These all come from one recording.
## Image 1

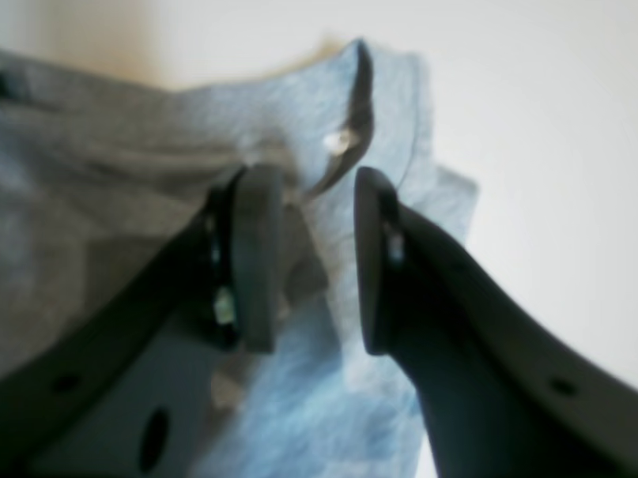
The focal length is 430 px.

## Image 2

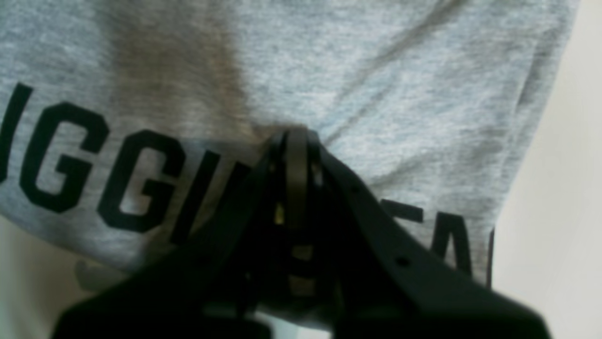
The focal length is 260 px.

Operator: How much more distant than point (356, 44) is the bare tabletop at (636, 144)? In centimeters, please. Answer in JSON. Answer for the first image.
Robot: {"result_cm": 2.9}
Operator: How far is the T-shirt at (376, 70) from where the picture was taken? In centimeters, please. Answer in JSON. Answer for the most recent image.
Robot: {"result_cm": 12.2}
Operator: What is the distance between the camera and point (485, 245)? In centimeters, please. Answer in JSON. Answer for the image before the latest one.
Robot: {"result_cm": 19.7}
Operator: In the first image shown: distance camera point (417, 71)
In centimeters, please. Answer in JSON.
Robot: {"result_cm": 19.7}
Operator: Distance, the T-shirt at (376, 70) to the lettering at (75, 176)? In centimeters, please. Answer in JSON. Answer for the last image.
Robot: {"result_cm": 15.4}
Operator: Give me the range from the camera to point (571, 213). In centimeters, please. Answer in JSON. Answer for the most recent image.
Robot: {"result_cm": 12.8}
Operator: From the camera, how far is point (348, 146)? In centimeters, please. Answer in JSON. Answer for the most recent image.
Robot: {"result_cm": 12.5}
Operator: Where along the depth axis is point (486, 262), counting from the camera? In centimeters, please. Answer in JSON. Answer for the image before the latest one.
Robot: {"result_cm": 19.7}
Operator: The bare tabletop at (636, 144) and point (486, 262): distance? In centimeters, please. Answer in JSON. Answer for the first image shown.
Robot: {"result_cm": 9.4}
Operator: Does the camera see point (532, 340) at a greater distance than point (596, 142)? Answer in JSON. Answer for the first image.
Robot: {"result": false}
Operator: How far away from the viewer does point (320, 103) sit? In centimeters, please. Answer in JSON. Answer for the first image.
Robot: {"result_cm": 17.1}
